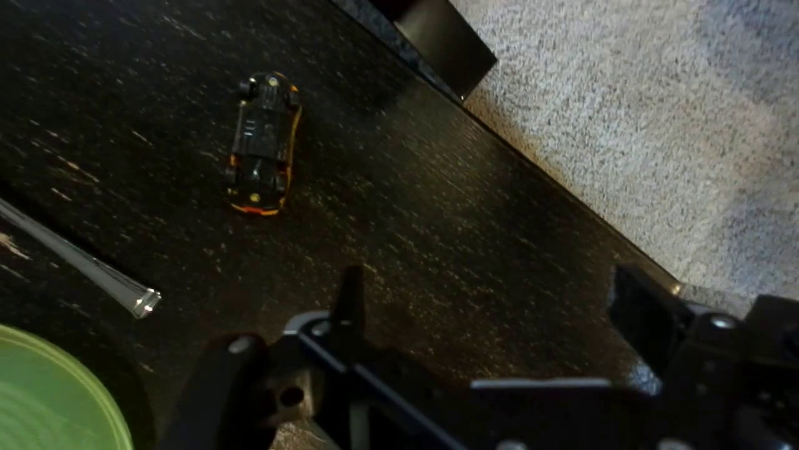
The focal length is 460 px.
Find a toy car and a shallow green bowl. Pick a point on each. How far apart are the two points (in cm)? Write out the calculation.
Toy car: pixel (264, 144), depth: about 23.5 cm
Shallow green bowl: pixel (49, 393), depth: about 24.0 cm
Offset in the image plane: about 17.3 cm
Depth offset = 24.0 - 23.5 = 0.5 cm
Straight-line distance = sqrt(offset in the image plane^2 + depth offset^2) = sqrt(17.3^2 + 0.5^2) = 17.3 cm
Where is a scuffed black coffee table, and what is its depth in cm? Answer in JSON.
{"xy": [424, 206], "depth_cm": 27.1}
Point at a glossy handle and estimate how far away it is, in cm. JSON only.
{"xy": [100, 274], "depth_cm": 24.1}
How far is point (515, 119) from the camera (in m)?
0.711
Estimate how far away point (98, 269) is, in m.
0.240
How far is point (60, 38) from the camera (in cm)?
23.1
